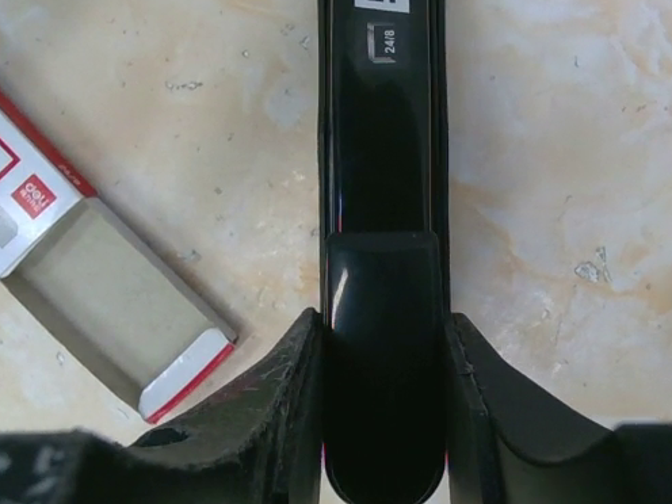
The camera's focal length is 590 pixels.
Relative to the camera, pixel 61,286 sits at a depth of 199 mm.
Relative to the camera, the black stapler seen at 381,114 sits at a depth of 138 mm.
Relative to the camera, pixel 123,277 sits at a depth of 196 mm.
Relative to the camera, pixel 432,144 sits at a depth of 141 mm.
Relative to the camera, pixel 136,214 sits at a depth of 195 mm.
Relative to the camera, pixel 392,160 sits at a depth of 138 mm.
